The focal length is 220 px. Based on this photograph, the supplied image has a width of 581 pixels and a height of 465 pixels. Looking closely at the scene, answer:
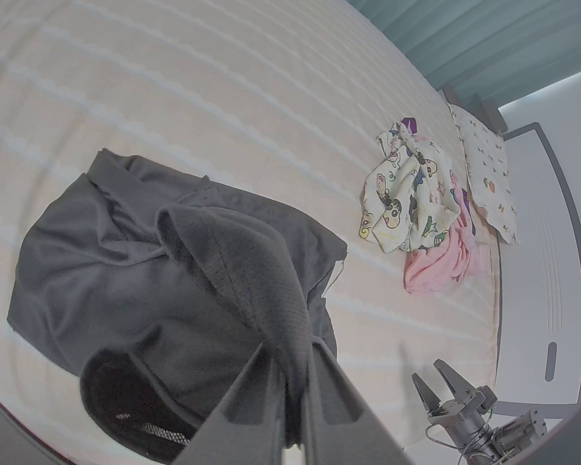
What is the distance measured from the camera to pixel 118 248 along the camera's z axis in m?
0.15

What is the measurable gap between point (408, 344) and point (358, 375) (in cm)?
14.0

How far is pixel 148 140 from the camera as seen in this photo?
192mm

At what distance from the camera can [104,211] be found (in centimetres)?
14.5

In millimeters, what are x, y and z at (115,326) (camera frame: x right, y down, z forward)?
(-143, 78, 141)

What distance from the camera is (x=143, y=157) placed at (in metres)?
0.19

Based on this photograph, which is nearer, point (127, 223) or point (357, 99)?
point (127, 223)

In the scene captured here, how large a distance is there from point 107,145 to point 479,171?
112.2cm

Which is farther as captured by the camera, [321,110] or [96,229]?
[321,110]

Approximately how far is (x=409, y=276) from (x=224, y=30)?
0.53 meters

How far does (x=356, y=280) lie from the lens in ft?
0.99

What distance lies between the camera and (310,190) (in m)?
0.29

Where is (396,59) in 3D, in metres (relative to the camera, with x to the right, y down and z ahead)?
(0.429, -0.697, 0.680)

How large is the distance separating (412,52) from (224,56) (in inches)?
55.84

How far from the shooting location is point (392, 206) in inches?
12.75

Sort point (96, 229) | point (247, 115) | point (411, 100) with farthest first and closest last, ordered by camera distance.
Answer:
point (411, 100), point (247, 115), point (96, 229)

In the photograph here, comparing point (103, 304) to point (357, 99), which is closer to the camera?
point (103, 304)

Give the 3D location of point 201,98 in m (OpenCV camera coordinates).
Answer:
(-0.110, -0.164, 0.231)

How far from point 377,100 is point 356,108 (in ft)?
0.40

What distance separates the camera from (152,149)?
0.19 metres

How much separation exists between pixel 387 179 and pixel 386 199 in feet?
0.17

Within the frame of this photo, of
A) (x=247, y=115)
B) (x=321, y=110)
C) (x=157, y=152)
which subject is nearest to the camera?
(x=157, y=152)

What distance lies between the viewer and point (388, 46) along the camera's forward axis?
2.262 ft
